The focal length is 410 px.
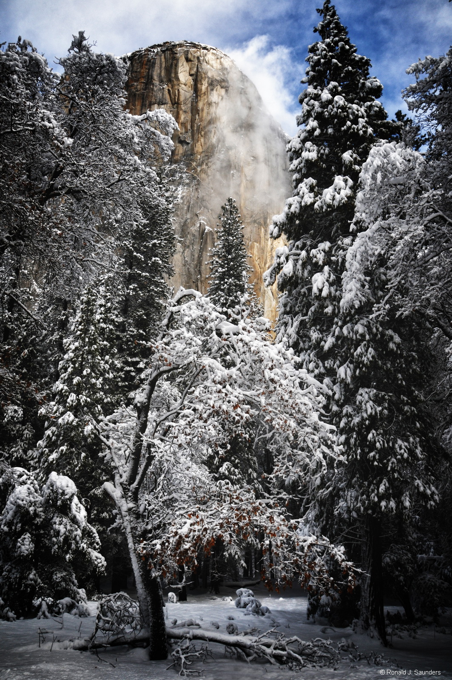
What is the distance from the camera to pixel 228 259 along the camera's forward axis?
22078 mm

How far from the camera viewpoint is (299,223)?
39.7 feet

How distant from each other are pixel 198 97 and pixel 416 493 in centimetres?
6072

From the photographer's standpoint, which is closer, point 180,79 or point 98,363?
point 98,363

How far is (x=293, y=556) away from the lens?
5.92m

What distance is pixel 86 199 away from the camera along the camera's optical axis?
6.80m

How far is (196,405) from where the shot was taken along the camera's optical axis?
639cm

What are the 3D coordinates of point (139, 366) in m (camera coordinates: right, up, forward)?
(-3.39, -1.04, 16.30)

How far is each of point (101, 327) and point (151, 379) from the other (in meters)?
9.95

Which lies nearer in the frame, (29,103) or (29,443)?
(29,103)

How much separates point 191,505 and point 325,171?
1038 centimetres

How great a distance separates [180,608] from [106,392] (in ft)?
25.5

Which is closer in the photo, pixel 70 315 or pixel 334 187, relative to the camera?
pixel 334 187

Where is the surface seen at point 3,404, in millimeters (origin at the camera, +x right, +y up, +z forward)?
(-2874, -831, 5352)

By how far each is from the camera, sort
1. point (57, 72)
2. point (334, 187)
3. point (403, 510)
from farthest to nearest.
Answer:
point (334, 187) → point (403, 510) → point (57, 72)

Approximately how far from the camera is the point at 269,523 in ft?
19.3

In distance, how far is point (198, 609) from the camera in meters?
13.1

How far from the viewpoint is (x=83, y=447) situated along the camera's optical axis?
14484 millimetres

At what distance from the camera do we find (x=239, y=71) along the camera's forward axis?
6125 centimetres

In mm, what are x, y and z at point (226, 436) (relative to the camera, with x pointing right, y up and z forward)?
(0, -1610, 6902)

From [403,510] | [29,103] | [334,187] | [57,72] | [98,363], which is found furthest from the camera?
[98,363]

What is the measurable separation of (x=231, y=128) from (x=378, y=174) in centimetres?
5574

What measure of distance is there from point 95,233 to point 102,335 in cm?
967
